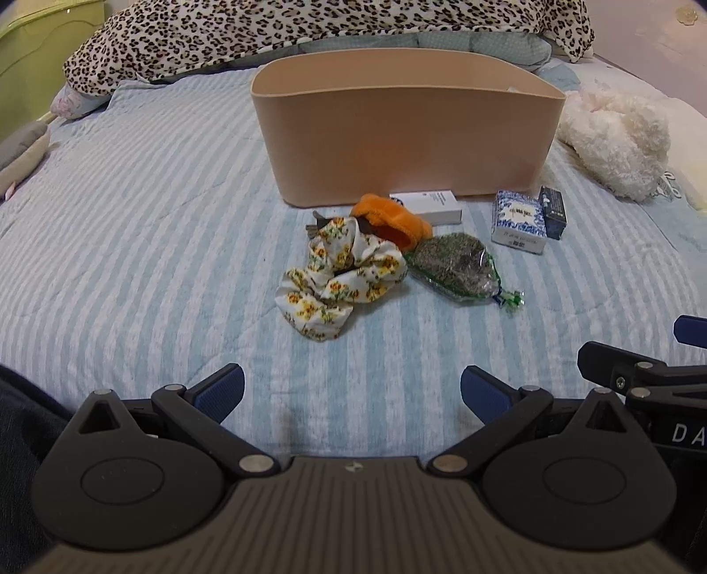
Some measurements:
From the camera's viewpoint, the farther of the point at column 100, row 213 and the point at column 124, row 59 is the point at column 124, row 59.
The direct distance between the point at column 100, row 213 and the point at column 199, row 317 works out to 9.7 in.
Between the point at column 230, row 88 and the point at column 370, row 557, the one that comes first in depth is the point at column 370, row 557.
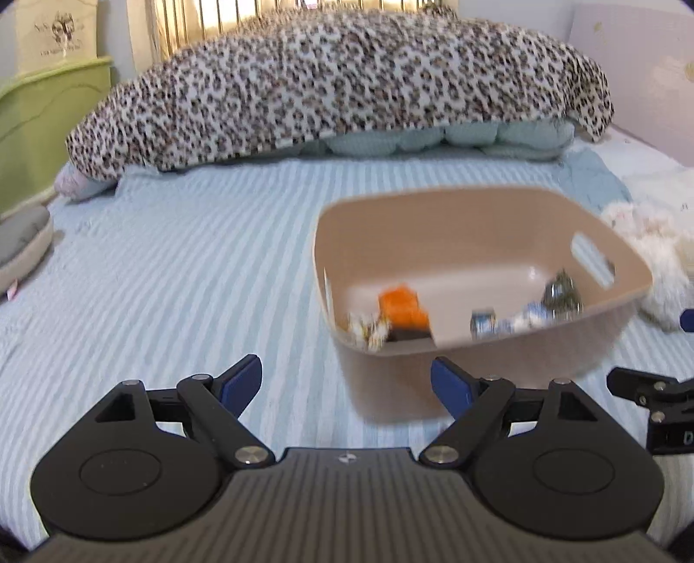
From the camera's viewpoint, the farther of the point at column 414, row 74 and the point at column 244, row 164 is the point at column 244, row 164.
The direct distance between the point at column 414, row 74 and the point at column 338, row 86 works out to 6.5 in.
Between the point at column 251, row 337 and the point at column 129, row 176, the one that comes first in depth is the point at column 251, row 337.
